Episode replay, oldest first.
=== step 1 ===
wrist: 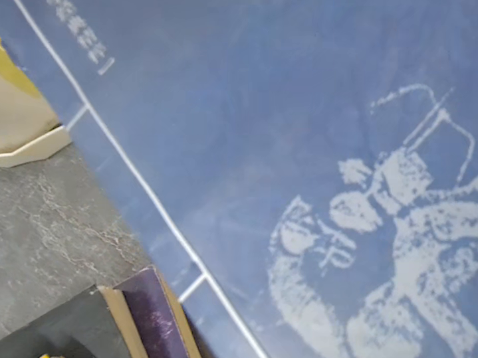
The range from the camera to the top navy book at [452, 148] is 81 mm.
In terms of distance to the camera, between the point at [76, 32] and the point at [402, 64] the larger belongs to the point at [76, 32].
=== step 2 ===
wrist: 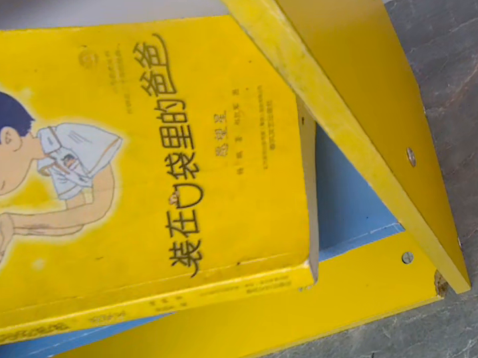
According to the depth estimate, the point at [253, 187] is 214 mm from the camera.
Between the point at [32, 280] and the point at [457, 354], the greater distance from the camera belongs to the point at [457, 354].
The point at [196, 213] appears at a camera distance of 218 mm.
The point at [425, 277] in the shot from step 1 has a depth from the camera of 78 mm.
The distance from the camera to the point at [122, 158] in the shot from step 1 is 123 mm.
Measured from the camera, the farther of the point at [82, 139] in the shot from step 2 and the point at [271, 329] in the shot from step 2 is the point at [271, 329] in the shot from step 2.
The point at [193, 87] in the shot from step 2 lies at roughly 241 mm from the camera.
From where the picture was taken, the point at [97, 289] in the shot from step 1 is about 269 mm away.
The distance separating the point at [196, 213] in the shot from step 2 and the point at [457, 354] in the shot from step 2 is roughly 212 mm.
